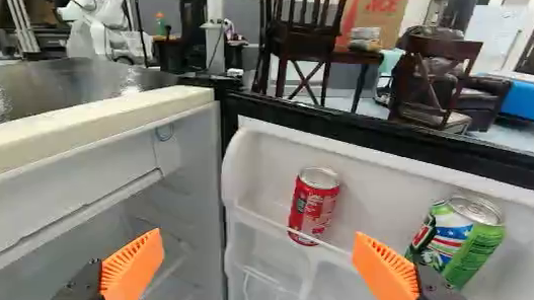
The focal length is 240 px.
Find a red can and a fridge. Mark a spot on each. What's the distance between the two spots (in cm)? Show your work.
Red can: pixel (317, 183), depth ≈ 29.7 cm
Fridge: pixel (41, 189), depth ≈ 27.6 cm
Difference in the image plane ≈ 32.4 cm
Depth difference = 29.7 − 27.6 = 2.1 cm
Total distance = √(difference in the image plane² + depth difference²) = √(32.4² + 2.1²) = 32.5 cm
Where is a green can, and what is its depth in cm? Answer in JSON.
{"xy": [461, 231], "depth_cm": 23.2}
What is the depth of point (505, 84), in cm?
242.3
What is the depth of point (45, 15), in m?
4.14
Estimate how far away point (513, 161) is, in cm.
23.6
